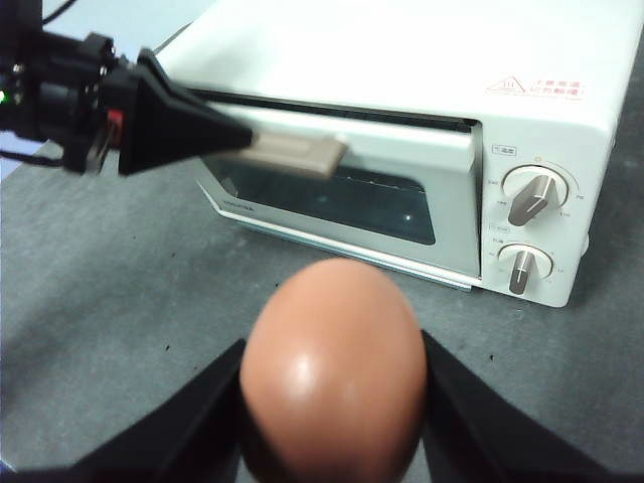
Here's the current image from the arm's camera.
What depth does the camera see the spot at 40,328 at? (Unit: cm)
51.0

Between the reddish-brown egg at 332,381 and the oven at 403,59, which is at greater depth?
oven

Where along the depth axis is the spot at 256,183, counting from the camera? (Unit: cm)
51.5

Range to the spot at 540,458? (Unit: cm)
6.8

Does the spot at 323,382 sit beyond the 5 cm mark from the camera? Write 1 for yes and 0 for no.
1

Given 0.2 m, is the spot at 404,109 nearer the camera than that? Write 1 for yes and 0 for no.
0

